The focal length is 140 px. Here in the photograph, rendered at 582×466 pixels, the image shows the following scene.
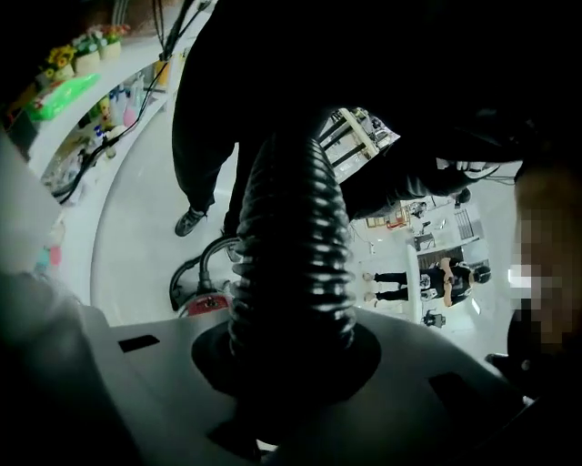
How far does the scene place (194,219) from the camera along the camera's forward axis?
2.508 ft

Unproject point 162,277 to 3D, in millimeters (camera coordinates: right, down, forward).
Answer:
(-700, 263, 588)

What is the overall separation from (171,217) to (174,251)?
0.715ft

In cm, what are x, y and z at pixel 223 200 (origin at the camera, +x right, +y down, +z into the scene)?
(-47.7, -21.6, 95.4)

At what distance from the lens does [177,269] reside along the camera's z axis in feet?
2.15

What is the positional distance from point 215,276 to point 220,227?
322 mm

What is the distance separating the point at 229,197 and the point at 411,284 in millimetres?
1669

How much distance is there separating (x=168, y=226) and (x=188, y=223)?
12.8 centimetres

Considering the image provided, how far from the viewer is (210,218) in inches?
33.92

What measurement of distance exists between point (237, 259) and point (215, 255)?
0.475ft

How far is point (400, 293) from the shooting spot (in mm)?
1394

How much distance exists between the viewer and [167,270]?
24.31 inches

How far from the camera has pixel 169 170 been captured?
0.75 metres

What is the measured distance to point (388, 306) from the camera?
2.10m

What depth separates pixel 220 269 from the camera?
80.7 centimetres

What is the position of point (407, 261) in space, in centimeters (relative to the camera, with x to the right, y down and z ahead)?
(107.1, 28.4, 98.9)

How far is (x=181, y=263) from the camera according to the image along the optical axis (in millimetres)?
678
